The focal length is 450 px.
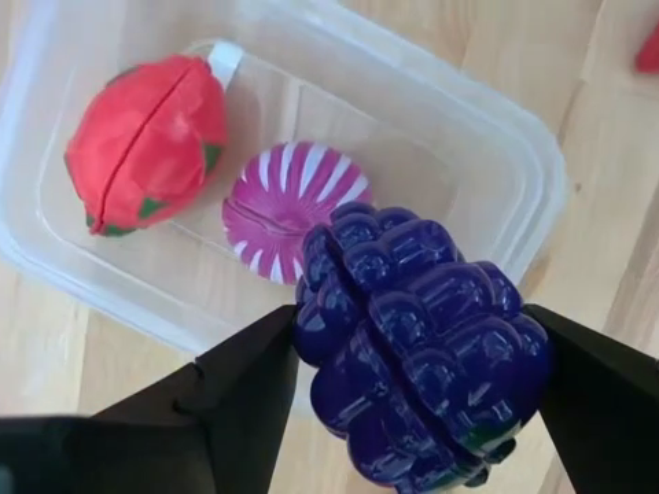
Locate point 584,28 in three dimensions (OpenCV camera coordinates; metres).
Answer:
(0.102, -0.088, 0.168)

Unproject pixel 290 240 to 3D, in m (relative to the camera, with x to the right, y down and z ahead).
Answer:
(-0.013, -0.002, 0.157)

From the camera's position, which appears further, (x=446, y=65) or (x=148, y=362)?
(x=148, y=362)

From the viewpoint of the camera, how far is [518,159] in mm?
182

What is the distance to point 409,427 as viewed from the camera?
7.8 cm

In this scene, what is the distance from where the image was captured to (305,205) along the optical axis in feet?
0.505

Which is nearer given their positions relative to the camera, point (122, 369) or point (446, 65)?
point (446, 65)

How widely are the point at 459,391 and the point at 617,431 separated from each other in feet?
0.083

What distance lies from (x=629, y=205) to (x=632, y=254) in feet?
0.072

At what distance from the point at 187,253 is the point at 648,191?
0.205 meters

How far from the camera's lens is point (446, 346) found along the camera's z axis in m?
0.080

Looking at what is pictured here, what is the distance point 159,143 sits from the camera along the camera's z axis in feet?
0.517

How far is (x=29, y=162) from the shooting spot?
21.3cm

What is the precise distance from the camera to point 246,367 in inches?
2.93

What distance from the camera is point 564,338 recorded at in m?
0.081

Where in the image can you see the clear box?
(54,261)

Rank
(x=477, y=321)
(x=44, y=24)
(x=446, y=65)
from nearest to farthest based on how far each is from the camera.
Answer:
(x=477, y=321) < (x=446, y=65) < (x=44, y=24)
